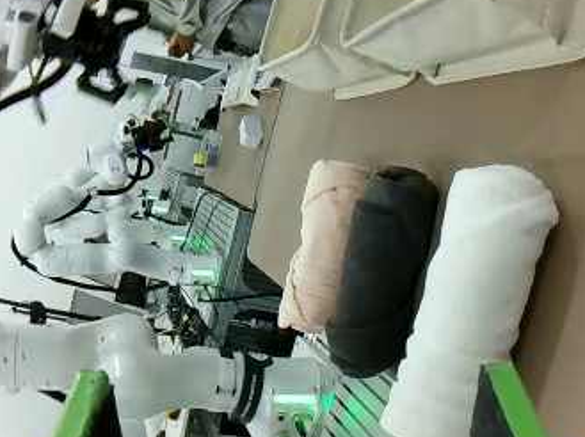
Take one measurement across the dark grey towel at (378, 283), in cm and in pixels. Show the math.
Physical size: about 20.6 cm
Opposite edges: (357, 375), (406, 170)
Apparent size = sqrt((406 - 357)^2 + (375 - 170)^2) = 211 px
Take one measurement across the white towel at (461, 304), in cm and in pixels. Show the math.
Physical size: about 7.1 cm
Opposite edges: (425, 292), (517, 323)
Apparent size = sqrt((517 - 425)^2 + (323 - 292)^2) = 97 px
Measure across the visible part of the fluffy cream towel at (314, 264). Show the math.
Physical size: about 21.0 cm
Opposite edges: (297, 330), (342, 162)
Apparent size = sqrt((342 - 297)^2 + (330 - 162)^2) = 174 px
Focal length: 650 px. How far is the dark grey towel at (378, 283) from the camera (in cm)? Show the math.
Depth = focal length * physical size / apparent size = 650 * 20.6 / 211 = 63.5 cm
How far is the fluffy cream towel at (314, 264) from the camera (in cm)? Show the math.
Depth = focal length * physical size / apparent size = 650 * 21.0 / 174 = 78.4 cm
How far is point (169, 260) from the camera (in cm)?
222.0
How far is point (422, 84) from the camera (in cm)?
73.7
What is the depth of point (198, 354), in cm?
107.3
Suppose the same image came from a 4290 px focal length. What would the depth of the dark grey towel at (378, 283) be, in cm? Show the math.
Depth = focal length * physical size / apparent size = 4290 * 20.6 / 211 = 418.8 cm
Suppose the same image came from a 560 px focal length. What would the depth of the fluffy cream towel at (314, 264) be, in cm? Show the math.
Depth = focal length * physical size / apparent size = 560 * 21.0 / 174 = 67.6 cm
